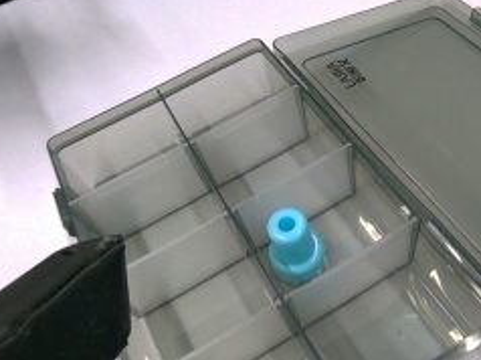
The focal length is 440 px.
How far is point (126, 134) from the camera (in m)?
0.25
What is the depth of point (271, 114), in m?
0.23
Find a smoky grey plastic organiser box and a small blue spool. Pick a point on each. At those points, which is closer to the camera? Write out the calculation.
Smoky grey plastic organiser box: at (451, 160), depth ~ 23.9 cm
Small blue spool: at (298, 249), depth ~ 19.1 cm
Comparison: 19.1 < 23.9
Closer to the camera: small blue spool
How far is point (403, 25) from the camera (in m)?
0.29
